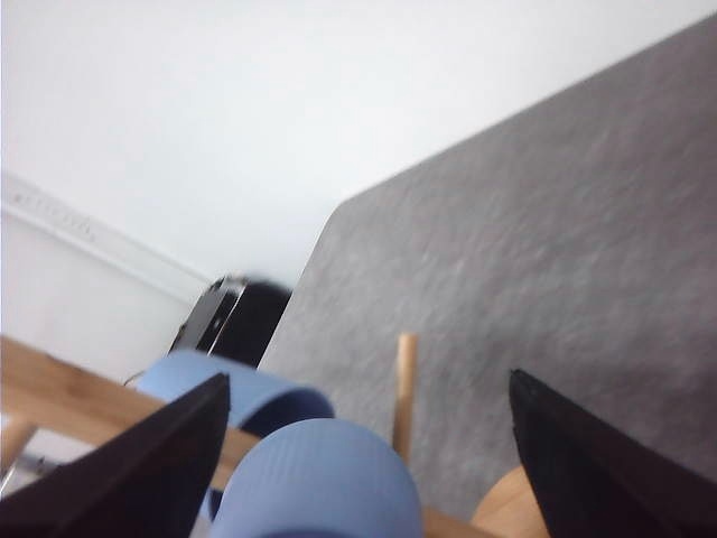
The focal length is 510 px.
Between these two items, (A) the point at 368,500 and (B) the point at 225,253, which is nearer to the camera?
(A) the point at 368,500

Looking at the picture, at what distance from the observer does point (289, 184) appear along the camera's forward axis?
1075 mm

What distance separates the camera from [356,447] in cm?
15.3

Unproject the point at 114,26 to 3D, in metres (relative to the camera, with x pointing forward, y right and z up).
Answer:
(0.862, -0.429, 0.409)

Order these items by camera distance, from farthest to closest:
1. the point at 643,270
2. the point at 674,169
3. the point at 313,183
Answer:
1. the point at 313,183
2. the point at 674,169
3. the point at 643,270

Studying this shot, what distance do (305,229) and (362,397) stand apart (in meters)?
0.675

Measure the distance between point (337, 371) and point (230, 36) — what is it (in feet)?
1.705

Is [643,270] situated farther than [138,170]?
No

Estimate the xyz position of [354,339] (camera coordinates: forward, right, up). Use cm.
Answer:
(70.9, -1.9, -10.0)

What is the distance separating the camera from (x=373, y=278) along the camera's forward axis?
755mm

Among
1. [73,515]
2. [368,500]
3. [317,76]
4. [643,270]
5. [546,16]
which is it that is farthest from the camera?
[317,76]

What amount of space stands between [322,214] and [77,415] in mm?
953

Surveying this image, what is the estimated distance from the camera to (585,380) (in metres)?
0.374

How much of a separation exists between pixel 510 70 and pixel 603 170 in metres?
0.206

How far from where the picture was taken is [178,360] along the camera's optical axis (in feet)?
1.051

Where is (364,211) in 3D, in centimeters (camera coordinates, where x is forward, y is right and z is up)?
(93.4, -0.7, 10.4)

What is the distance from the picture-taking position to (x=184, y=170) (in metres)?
1.225

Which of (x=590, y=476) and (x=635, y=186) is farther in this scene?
(x=635, y=186)

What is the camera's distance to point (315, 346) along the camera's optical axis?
0.804m

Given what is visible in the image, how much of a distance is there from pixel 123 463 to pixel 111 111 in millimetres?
1231

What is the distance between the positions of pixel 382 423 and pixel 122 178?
47.38 inches

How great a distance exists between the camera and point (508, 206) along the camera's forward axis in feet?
1.862

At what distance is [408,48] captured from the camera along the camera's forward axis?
2.112 feet
